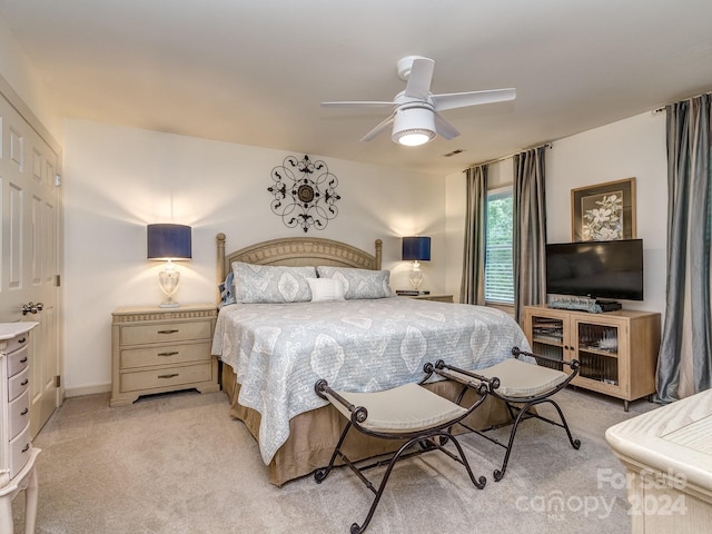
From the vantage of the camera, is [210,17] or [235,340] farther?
[235,340]

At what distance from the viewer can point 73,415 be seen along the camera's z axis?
9.82ft

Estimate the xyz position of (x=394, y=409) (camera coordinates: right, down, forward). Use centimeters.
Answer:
(20, 75, 192)

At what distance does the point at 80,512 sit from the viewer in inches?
71.4

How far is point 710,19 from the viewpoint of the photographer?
2.10 meters

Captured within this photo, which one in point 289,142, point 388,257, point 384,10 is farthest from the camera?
point 388,257

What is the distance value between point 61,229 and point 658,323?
5.51m

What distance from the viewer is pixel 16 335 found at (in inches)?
52.3

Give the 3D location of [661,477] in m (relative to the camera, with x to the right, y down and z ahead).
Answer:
(0.43, 0.30, 0.52)

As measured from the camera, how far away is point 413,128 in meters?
2.29

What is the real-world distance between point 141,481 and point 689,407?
2491 millimetres

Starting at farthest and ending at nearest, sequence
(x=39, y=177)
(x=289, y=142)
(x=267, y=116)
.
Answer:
(x=289, y=142) > (x=267, y=116) > (x=39, y=177)

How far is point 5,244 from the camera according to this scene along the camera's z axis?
2.10 metres

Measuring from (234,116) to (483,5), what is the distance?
234 centimetres

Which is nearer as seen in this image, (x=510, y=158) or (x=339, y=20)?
(x=339, y=20)

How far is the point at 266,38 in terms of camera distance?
229 cm

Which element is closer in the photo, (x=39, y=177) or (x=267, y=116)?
(x=39, y=177)

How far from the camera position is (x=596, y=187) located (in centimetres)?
378

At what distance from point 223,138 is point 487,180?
11.2ft

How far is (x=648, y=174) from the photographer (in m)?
3.42

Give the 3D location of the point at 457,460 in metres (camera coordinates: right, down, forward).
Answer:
(0.57, 1.09, 2.07)

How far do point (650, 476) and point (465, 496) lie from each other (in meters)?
1.66

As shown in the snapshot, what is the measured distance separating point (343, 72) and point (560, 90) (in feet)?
5.78
